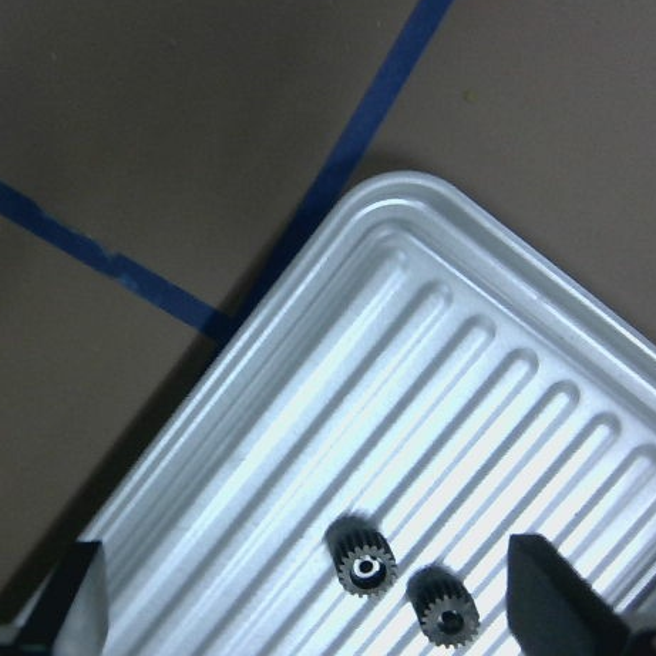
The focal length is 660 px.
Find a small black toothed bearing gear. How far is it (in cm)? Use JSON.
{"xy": [441, 599], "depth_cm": 24.4}
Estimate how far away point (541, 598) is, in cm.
12.8
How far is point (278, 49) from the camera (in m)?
0.22
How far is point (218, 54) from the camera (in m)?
0.22
